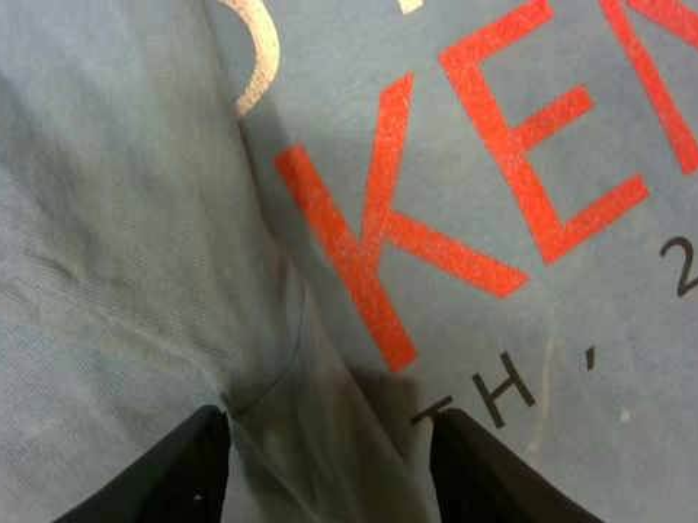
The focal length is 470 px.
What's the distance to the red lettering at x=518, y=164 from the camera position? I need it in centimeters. 11.5 cm
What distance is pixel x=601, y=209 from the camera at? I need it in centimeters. 11.8 cm
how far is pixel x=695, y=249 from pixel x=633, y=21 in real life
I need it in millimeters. 59 mm
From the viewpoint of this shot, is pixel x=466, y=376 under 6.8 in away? yes
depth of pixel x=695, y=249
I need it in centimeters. 12.2 cm
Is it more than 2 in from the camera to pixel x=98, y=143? yes
